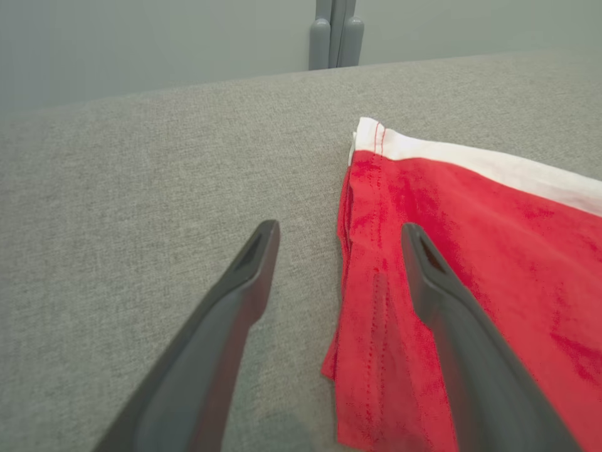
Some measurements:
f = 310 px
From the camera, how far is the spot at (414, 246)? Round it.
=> Roughly 9cm.
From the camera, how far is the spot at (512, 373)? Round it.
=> Roughly 6cm.
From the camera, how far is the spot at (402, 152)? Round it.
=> Roughly 19cm.
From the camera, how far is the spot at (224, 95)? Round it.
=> Roughly 23cm.
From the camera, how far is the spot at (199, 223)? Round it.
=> Roughly 16cm.
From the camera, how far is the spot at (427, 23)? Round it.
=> Roughly 59cm.
